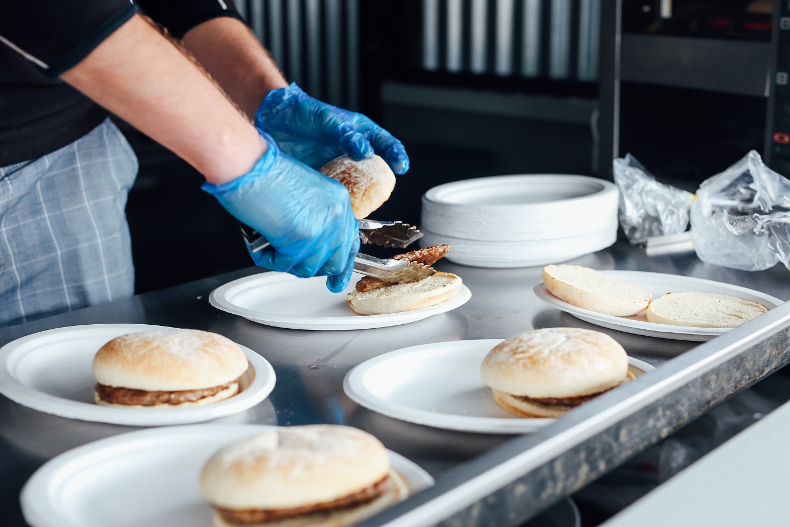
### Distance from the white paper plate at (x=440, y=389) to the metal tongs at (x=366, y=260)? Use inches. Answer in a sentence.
The direct distance between the metal tongs at (x=366, y=260) and the white paper plate at (x=440, y=389) works out to 8.2 in.

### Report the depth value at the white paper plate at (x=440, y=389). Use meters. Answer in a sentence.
The estimated depth of the white paper plate at (x=440, y=389) from the camera is 0.920 m.

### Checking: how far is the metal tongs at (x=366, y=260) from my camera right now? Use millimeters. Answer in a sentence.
From the viewpoint of this photo, the metal tongs at (x=366, y=260) is 1093 mm away.

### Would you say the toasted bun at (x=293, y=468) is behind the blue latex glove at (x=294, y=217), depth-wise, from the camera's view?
no

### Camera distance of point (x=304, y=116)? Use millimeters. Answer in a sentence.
In camera coordinates, point (x=304, y=116) has a depth of 1162 mm.

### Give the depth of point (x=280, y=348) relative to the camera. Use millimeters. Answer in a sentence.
The camera is separated from point (x=280, y=348) by 1007 mm.

